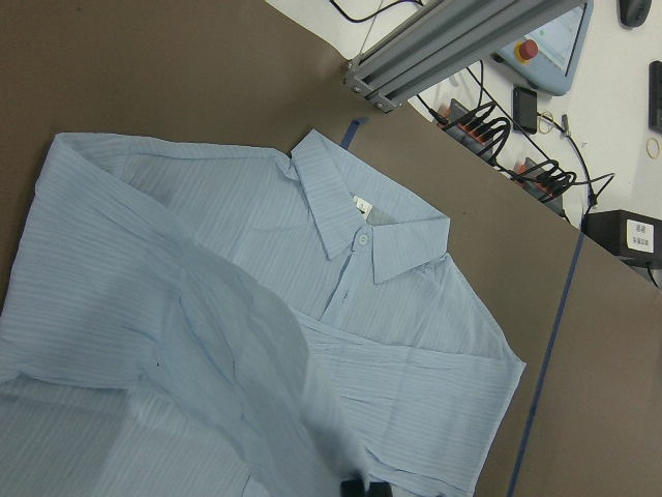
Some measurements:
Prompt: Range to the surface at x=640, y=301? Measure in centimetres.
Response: 78.7 cm.

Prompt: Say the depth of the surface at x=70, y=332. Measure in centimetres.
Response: 39.7 cm.

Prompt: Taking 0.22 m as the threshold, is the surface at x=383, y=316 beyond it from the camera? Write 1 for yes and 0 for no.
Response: 1

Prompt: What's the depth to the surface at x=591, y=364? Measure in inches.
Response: 28.3 in.

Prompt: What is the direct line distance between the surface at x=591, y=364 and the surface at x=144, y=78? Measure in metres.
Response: 0.705 m.

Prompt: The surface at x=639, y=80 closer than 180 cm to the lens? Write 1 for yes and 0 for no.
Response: 1

